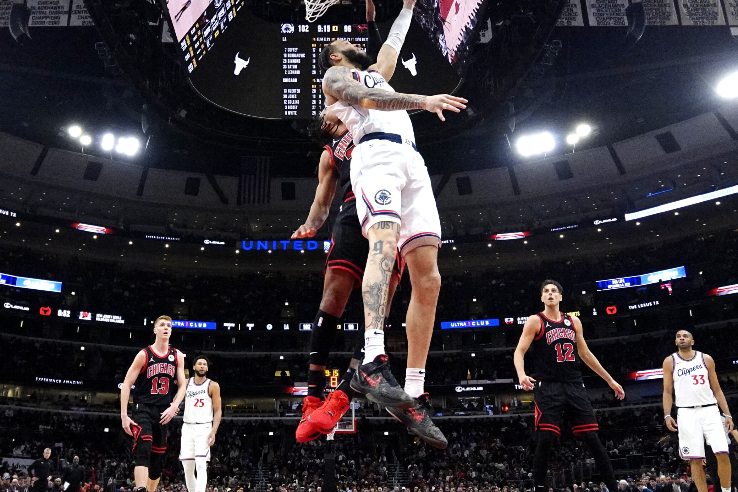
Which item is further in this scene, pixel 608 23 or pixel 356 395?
pixel 356 395

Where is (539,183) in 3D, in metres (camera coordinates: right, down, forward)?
(8.52, -3.11, 32.04)

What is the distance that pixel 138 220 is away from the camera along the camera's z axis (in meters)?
32.7

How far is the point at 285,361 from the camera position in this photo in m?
34.6

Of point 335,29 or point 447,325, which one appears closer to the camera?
point 335,29

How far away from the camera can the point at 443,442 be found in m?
3.53

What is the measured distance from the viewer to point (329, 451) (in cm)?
2492

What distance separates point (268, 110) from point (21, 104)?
48.6 ft

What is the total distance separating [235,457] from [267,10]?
752 inches

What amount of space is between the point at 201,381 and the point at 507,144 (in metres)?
19.7

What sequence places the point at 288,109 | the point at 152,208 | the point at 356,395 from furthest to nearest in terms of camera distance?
the point at 152,208 > the point at 356,395 > the point at 288,109

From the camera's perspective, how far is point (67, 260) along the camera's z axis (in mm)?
33228

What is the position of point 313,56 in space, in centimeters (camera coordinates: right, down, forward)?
(-133, -455, 1556)

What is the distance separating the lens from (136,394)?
317 inches

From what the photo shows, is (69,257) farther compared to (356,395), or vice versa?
(69,257)

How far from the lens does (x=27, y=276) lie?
30.5 meters

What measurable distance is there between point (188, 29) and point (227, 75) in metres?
2.04

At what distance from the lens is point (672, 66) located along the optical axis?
70.0 feet

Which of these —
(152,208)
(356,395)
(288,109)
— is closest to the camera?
(288,109)

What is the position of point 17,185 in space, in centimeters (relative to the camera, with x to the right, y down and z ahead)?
(-1586, -274, 3021)

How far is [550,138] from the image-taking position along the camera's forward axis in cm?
2779

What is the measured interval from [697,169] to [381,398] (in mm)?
31081

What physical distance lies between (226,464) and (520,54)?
2026 centimetres
